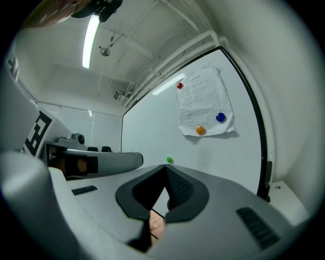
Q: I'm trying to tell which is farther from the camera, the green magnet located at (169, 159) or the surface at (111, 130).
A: the surface at (111, 130)
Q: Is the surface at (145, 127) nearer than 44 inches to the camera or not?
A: yes
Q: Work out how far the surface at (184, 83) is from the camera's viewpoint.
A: roughly 13.2 inches
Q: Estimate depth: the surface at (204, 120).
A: roughly 10.1 inches
